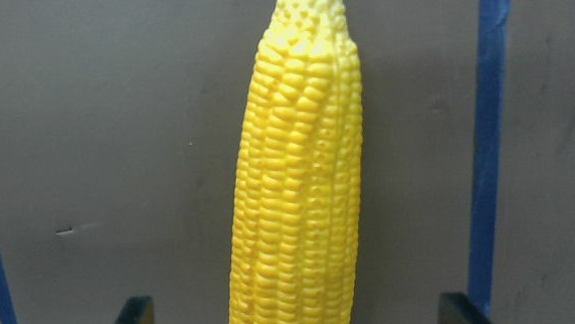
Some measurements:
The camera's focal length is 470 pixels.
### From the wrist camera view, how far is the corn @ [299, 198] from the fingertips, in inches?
1.5 inches.

